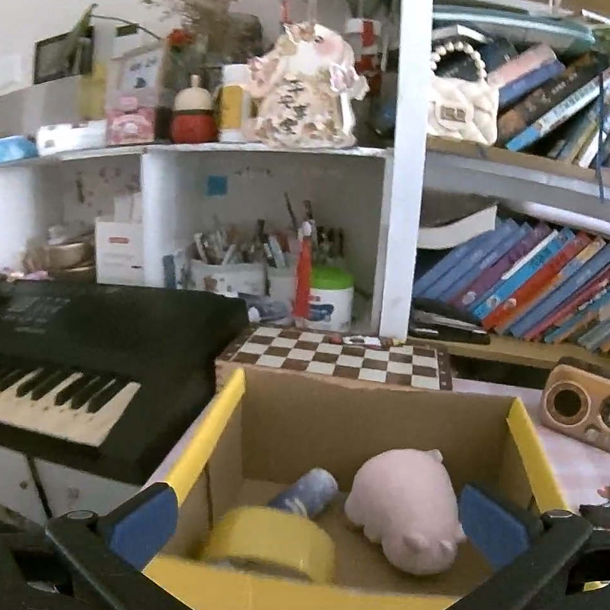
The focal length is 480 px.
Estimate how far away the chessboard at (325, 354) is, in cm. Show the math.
True size ≈ 28.5 cm
Endpoints: (232, 343), (449, 370)
Apparent size = sqrt((449 - 232)^2 + (370 - 343)^2) = 219 px
Depth = focal length * true size / apparent size = 480 * 28.5 / 219 = 62.5 cm
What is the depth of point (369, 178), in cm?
84.7
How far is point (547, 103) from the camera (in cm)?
55.0
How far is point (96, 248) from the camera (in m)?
0.813
